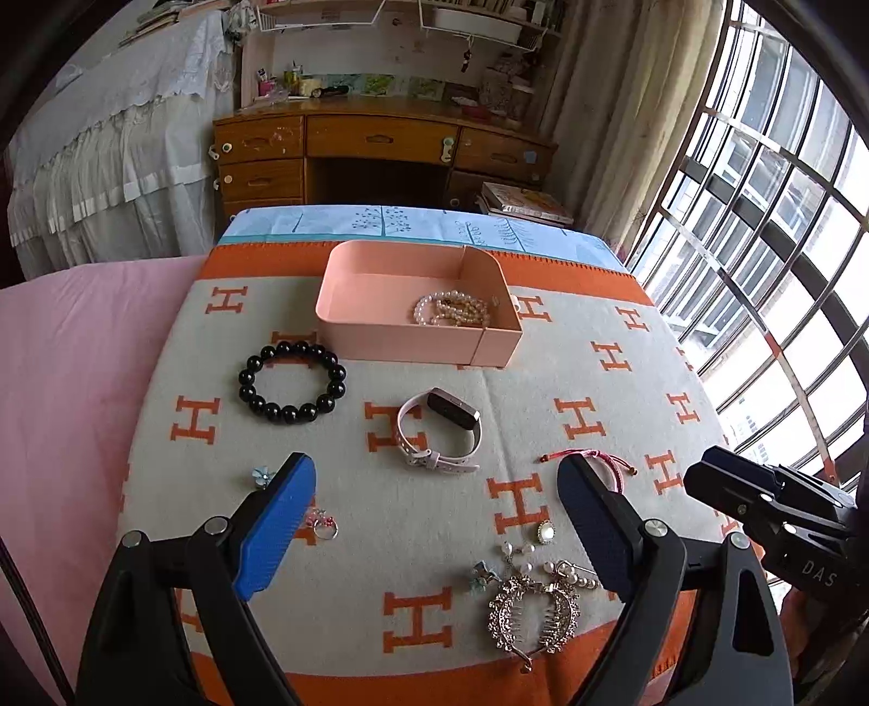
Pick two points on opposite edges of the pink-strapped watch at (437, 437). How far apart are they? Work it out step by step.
True span ≈ 6.2 cm
Edges: (435, 470), (442, 389)
Span in the image = √((442 - 435)² + (470 - 389)²) = 81 px
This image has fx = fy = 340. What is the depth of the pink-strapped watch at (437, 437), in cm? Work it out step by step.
Depth = focal length · true span / span in the image = 340 · 6.2 / 81 = 26.0 cm
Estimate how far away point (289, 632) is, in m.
0.15
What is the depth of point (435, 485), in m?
0.24
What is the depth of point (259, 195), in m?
0.97
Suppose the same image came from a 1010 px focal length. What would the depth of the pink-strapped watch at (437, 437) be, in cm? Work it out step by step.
Depth = focal length · true span / span in the image = 1010 · 6.2 / 81 = 77.3 cm
